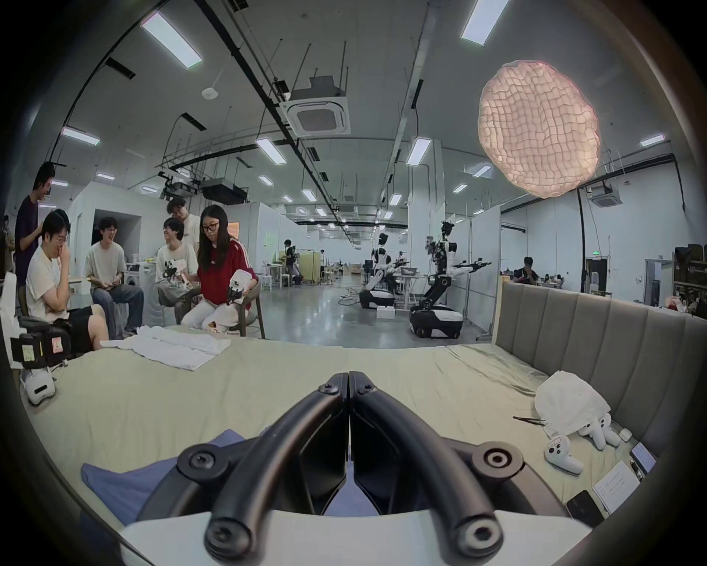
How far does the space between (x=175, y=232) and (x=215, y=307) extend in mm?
930

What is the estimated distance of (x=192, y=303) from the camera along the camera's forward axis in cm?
139.5

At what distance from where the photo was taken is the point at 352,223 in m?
7.475

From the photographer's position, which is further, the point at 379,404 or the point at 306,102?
the point at 306,102

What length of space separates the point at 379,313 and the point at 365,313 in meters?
0.360

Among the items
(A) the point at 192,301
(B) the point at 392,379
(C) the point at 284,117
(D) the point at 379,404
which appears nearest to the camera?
(D) the point at 379,404

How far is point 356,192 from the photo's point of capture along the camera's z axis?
306.73 inches

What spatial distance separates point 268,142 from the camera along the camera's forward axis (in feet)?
11.365

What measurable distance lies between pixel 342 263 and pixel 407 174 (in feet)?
12.881

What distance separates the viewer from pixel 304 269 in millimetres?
7354

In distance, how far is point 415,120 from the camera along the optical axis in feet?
14.249

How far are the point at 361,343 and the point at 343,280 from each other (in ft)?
17.060

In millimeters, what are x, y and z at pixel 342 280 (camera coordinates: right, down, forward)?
(-413, -98, 7470)

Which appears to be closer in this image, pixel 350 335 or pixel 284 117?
pixel 350 335

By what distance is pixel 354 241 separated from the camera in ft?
24.786

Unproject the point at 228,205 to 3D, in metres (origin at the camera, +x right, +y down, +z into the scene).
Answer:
(-4.594, -2.854, 6.455)

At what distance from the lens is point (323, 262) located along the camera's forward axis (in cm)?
765.3

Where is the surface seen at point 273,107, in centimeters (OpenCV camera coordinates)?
(-139.3, -303.2, 259.1)

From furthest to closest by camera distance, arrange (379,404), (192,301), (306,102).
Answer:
(306,102) → (192,301) → (379,404)

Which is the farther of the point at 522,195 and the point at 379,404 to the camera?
the point at 522,195

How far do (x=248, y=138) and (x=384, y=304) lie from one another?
5984 millimetres

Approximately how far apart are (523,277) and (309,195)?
23.480ft

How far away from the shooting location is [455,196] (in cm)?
681.8
